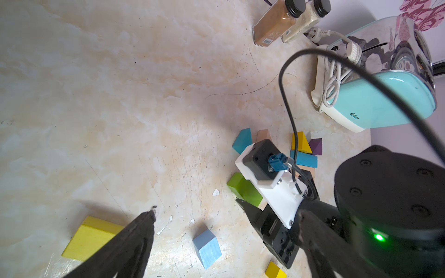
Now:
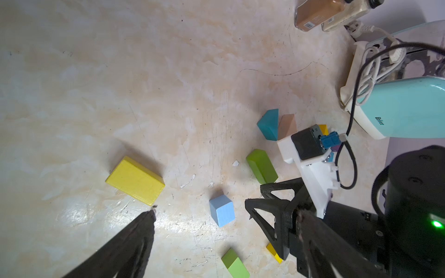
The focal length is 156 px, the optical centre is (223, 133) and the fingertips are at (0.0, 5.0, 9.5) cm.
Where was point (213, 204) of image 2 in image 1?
[196, 244]
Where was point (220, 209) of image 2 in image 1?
[204, 248]
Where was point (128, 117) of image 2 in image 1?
[86, 173]
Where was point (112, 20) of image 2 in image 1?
[57, 78]
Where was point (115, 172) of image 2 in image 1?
[73, 241]
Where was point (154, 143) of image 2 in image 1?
[121, 194]
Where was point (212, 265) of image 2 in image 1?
out of view
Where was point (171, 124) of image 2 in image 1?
[137, 169]
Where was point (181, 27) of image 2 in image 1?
[135, 69]
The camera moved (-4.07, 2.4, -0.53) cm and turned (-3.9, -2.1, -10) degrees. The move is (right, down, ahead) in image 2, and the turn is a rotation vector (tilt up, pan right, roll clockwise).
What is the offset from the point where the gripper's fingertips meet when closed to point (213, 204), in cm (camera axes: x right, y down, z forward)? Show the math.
Match in image 1: (196, 244)
Lens distortion: small
Without the rotation = (196, 244) rotated by (3.9, 2.1, 10) degrees = (186, 223)
Disparity in x = 186 − 213 = -27 px
Pixels from centre = 186 − 223 = -37 px
Depth = (focal length × move right − pixels from centre × move ahead) ÷ disparity = (156 × (-4.07) − (-37) × (-0.53)) ÷ (-27) = (-634.92 − 19.61) ÷ (-27) = -654.53 ÷ (-27) = 24.2 cm
Right of the camera ≈ -1.6 cm
Down from the camera ≈ 10.5 cm
Offset = (right, down, depth) − fingertips = (-1.6, 10.5, 24.2) − (0.0, 5.0, 9.5) = (-1.6, 5.5, 14.7) cm
If I closed now, would that point be between the fingertips? no
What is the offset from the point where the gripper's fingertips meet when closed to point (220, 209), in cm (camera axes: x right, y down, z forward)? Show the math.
Match in image 1: (204, 248)
Lens distortion: small
Without the rotation = (204, 248) rotated by (3.9, 2.1, 10) degrees = (193, 228)
Disparity in x = 193 − 220 = -27 px
Pixels from centre = 193 − 223 = -30 px
Depth = (focal length × move right − pixels from centre × move ahead) ÷ disparity = (156 × (-4.07) − (-30) × (-0.53)) ÷ (-27) = (-634.92 − 15.9) ÷ (-27) = -650.82 ÷ (-27) = 24.1 cm
Right of the camera ≈ -0.4 cm
Down from the camera ≈ 11.1 cm
Offset = (right, down, depth) − fingertips = (-0.4, 11.1, 24.1) − (0.0, 5.0, 9.5) = (-0.4, 6.1, 14.6) cm
If I closed now, would that point be between the fingertips? no
